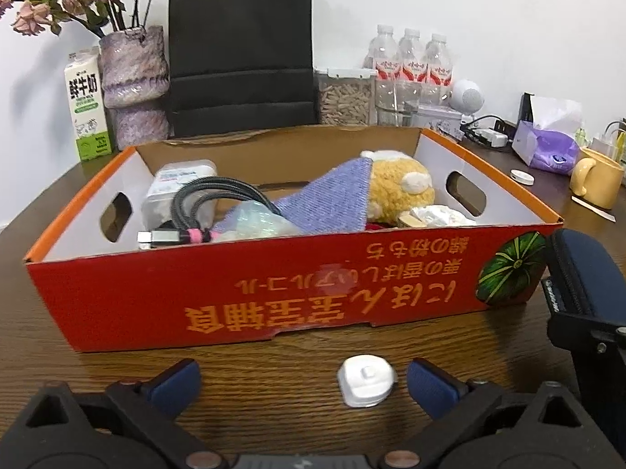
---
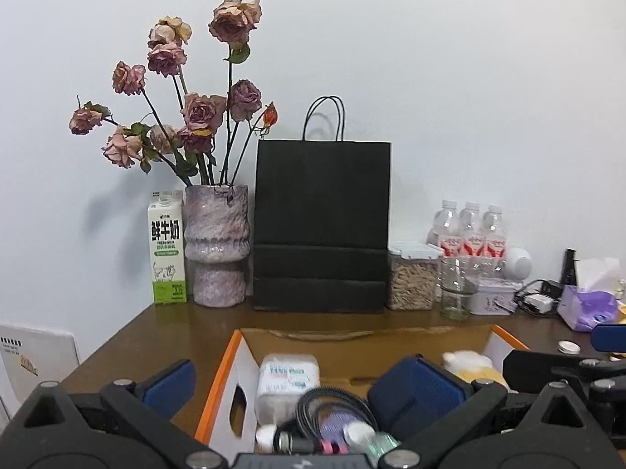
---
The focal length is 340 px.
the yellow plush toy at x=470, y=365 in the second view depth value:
335 mm.
